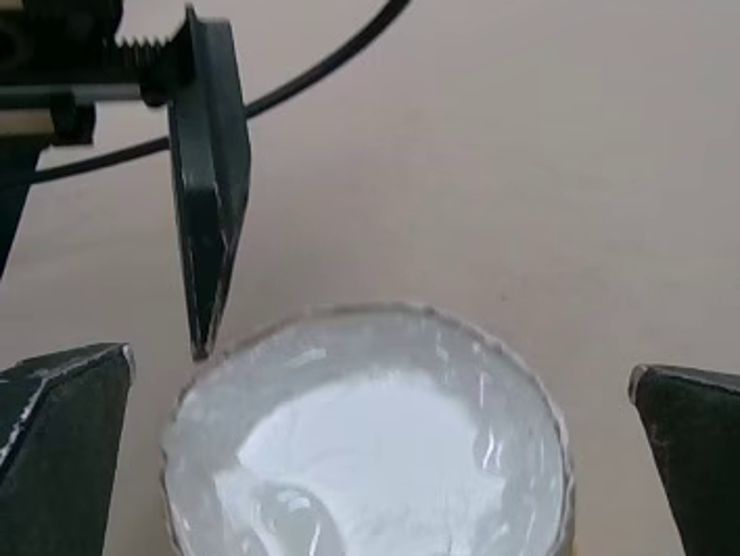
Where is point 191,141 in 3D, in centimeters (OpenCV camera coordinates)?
(-3.5, -2.7, 16.1)

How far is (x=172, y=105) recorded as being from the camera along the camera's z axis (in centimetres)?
17.3

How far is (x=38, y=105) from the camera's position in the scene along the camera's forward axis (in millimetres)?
181

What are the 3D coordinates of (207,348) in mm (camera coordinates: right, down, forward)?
(-31, 13, 156)

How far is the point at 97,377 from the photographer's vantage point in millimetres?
87

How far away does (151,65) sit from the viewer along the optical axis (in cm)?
18.0

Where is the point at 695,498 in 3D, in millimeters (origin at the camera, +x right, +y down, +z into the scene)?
(35, 24, 90)

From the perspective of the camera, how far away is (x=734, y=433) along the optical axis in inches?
3.24

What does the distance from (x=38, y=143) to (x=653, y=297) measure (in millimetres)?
235

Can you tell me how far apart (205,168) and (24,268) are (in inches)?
9.84

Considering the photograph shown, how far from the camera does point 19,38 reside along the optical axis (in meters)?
0.162

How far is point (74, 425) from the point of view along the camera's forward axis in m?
0.078

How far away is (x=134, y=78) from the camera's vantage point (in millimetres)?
179

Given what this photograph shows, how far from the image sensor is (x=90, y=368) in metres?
0.085
